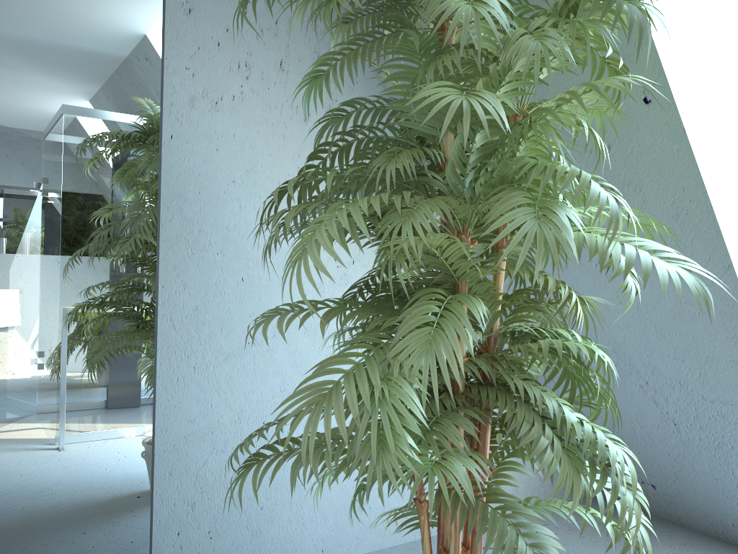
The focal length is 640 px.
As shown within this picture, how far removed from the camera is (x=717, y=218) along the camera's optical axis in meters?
1.84

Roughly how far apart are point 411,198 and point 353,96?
4.63 feet

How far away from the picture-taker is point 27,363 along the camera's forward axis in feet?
6.20

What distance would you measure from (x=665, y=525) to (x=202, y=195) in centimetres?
249

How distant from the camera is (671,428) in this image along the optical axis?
8.36 feet

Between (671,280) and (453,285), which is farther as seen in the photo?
(671,280)

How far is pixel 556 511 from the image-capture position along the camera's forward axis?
138cm

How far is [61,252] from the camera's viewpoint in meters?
1.93

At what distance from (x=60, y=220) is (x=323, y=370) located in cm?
124

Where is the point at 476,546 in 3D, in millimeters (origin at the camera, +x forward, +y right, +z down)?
(1169, 196, 492)

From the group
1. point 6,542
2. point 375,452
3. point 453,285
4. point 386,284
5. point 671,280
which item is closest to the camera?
point 375,452

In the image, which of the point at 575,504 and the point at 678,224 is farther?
the point at 678,224

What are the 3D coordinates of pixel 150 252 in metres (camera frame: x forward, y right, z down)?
(2.08, -0.71, -0.08)

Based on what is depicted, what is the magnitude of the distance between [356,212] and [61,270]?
125cm

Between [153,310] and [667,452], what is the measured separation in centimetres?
212

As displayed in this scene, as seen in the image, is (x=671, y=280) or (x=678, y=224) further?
(x=671, y=280)

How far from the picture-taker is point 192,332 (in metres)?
2.14

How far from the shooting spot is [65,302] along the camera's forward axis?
194 cm

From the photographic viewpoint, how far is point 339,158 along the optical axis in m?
1.52

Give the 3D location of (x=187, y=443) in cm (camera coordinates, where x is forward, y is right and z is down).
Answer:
(214, -61, 56)

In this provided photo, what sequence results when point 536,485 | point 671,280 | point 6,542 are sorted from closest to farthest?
1. point 6,542
2. point 671,280
3. point 536,485

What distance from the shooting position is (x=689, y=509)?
9.15 ft

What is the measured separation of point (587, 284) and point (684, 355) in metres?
0.41
